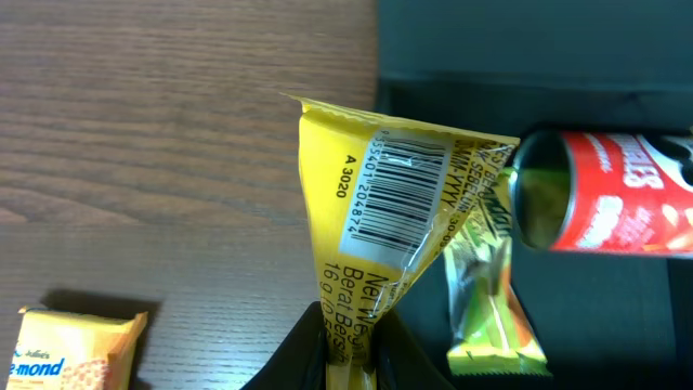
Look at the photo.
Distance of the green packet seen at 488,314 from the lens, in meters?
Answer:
0.195 m
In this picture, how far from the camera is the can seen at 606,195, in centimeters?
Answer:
16.3 cm
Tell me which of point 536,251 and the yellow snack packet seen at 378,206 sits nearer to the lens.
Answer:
The yellow snack packet seen at 378,206
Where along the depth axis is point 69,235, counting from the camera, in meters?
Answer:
0.227 m
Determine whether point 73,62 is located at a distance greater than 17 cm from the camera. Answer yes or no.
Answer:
Yes
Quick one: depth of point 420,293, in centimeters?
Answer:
22.1 cm
